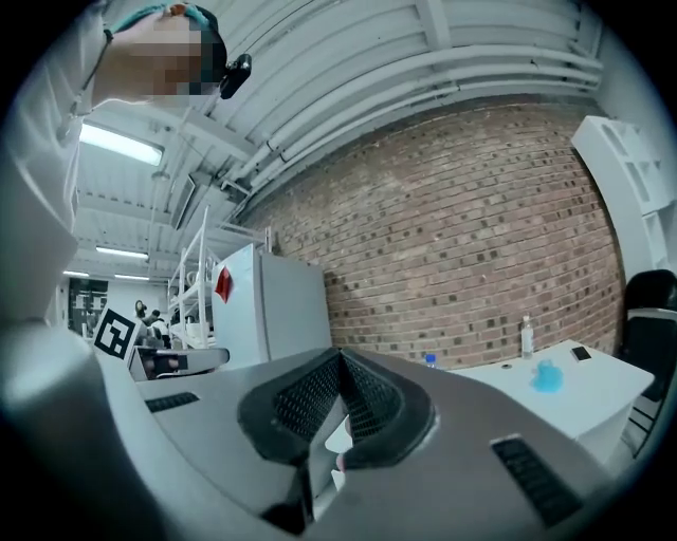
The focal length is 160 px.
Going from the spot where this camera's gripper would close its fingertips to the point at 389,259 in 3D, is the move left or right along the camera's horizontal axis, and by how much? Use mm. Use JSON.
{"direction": "right", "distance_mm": 323}

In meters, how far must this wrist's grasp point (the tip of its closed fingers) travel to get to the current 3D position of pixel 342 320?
1.00

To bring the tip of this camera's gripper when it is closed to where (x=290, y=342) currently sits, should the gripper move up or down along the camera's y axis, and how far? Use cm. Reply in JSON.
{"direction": "down", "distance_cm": 29.6}

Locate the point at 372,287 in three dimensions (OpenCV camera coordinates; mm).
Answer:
(220, 115, 975)

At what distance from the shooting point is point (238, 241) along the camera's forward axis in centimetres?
129.4

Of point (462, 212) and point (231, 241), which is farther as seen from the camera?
point (231, 241)

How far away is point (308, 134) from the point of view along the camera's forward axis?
1.05 m

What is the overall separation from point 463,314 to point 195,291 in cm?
170.0

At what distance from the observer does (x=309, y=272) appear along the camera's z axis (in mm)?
966

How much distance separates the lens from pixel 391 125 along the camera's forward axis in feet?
3.25

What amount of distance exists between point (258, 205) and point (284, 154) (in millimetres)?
835

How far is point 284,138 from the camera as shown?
3.362 feet

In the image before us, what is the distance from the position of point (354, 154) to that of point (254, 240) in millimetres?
1148

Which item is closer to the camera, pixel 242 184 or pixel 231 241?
pixel 231 241

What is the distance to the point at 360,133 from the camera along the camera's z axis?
3.732ft

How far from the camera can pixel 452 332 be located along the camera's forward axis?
2.339 feet

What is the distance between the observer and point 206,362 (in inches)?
6.30

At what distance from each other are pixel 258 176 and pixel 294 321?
1.46 metres

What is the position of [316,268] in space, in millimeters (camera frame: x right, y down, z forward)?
(-138, -5, 1046)

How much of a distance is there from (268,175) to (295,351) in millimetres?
1541

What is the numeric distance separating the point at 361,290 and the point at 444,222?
2.128 feet

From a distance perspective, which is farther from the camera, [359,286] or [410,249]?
[359,286]

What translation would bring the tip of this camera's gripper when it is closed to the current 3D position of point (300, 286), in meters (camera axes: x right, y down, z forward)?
(-0.196, 0.043, 0.758)

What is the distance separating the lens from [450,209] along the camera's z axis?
77.3 cm

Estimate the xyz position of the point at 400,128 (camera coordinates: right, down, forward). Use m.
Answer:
(0.490, -1.107, 0.954)

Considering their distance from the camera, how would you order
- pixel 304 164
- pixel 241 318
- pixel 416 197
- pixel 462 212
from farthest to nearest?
1. pixel 304 164
2. pixel 416 197
3. pixel 462 212
4. pixel 241 318

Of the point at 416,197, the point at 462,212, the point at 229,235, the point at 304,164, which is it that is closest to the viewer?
the point at 462,212
